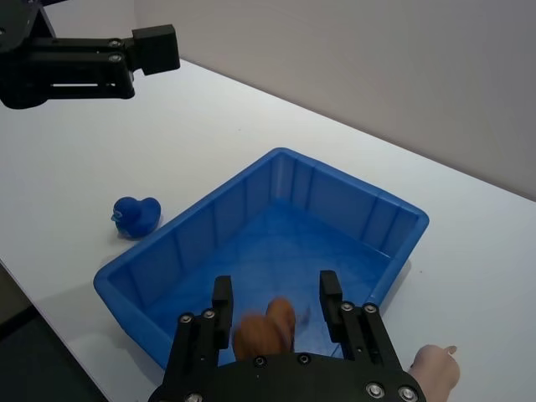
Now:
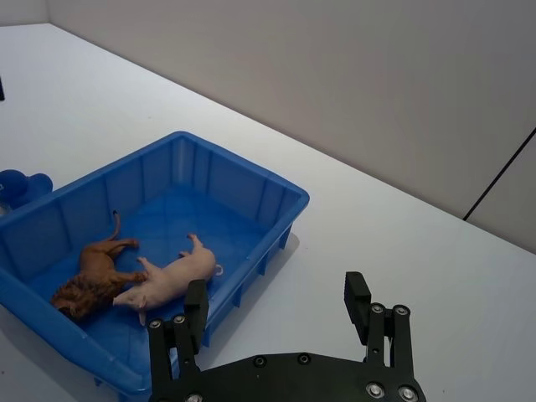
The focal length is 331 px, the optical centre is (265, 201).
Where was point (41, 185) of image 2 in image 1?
[152, 210]
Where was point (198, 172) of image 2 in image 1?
[297, 189]
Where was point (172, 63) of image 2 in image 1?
[257, 71]
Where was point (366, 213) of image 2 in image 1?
[486, 227]
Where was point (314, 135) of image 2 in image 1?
[414, 137]
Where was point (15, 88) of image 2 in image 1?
[120, 110]
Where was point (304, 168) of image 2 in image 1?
[406, 176]
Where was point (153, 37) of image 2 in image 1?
[238, 46]
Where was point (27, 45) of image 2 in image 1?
hidden
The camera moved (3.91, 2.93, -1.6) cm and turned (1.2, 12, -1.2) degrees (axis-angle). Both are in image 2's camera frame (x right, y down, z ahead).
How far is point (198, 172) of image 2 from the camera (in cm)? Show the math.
Match in image 1: (297, 189)
Lens distortion: small
With the camera's turn undone = (297, 189) rotated by (-1.2, -12, 1.2) degrees = (228, 196)
Disparity in x = 228 - 198 = 30 px
Pixels from centre = 228 - 265 = -37 px
Depth = (focal length * move right - pixels from centre * move ahead) / disparity = (331 * 3.91 - (-37) * (-1.6)) / 30 = (1294.21 - 59.2) / 30 = 1235.01 / 30 = 41.2 cm
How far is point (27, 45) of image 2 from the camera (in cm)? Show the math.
Match in image 1: hidden, so can't triangulate
Depth: about 64.6 cm
